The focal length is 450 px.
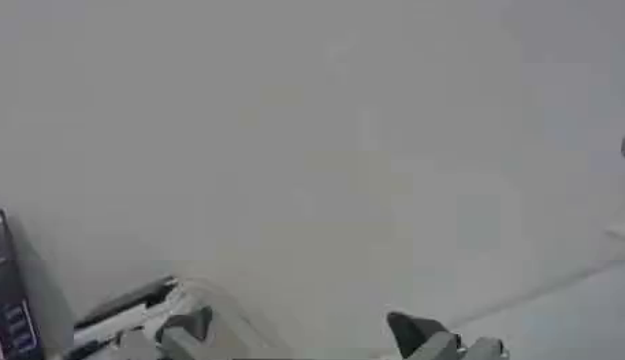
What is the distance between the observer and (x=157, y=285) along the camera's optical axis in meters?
0.670

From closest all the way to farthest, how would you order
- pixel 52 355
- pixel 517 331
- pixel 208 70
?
pixel 517 331, pixel 208 70, pixel 52 355

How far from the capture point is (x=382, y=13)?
604 mm

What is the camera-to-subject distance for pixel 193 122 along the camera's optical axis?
2.145 ft

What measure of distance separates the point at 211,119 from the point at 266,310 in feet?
0.991

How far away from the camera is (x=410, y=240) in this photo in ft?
2.142

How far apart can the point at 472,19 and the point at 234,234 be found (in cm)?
43.5

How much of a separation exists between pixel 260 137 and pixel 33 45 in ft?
1.219

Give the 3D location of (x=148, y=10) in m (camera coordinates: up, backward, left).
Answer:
(0.239, -0.632, 0.232)

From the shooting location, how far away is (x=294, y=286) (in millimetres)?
681

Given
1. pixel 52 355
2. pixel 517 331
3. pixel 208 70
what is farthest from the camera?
pixel 52 355

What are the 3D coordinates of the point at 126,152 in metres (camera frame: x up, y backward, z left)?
(0.042, -0.671, 0.284)

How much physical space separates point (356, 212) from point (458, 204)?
0.141m

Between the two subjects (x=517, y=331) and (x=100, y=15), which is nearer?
(x=517, y=331)

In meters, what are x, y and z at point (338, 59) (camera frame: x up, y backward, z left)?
(0.161, -0.620, -0.034)

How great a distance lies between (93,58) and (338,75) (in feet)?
1.182

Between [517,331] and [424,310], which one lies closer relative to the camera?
[517,331]

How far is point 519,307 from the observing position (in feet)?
2.087

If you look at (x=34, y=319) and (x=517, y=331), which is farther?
(x=34, y=319)

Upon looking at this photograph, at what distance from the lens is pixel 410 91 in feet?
2.028

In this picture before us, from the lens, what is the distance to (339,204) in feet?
2.145

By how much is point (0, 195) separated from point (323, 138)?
0.535 m

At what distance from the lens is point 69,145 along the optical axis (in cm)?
67.7
